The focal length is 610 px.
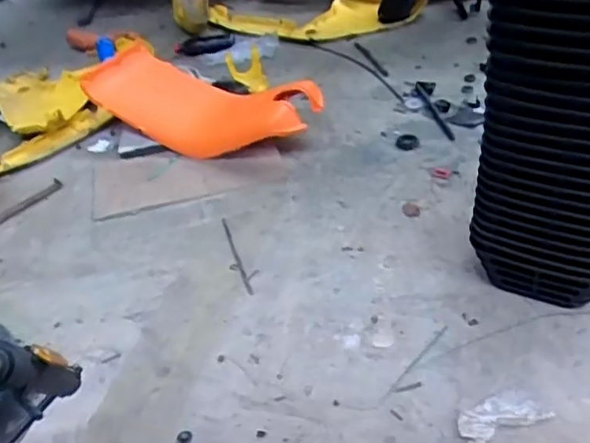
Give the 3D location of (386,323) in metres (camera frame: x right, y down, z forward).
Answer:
(0.166, 0.185, 1.113)

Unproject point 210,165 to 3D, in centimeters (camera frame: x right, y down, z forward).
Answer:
(-19.2, -12.7, 140.8)

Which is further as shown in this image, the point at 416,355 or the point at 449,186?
the point at 449,186

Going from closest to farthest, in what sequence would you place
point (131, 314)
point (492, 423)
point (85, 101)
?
point (492, 423), point (131, 314), point (85, 101)

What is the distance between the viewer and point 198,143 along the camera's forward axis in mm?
1437

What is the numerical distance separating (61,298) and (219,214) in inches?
13.95

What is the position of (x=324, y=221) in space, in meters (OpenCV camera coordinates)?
(0.060, 0.001, 1.261)

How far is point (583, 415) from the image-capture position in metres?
0.932

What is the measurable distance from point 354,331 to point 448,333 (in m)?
0.165

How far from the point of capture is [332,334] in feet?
3.599

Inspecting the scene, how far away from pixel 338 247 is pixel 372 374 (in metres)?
0.277

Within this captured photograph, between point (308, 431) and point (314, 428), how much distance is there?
0.012 m

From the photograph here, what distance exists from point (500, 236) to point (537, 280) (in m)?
0.115

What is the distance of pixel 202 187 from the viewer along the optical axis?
1368 mm

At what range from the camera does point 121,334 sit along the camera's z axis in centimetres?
114.2

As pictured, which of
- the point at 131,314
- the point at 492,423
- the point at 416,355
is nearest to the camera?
the point at 492,423

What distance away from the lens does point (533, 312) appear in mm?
1083

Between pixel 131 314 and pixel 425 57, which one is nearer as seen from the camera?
pixel 131 314

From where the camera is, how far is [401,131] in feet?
4.644

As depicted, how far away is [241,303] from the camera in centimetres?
116.7

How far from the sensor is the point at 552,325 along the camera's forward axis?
1.051 m

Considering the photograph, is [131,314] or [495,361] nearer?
[495,361]

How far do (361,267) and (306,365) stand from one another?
0.231 metres
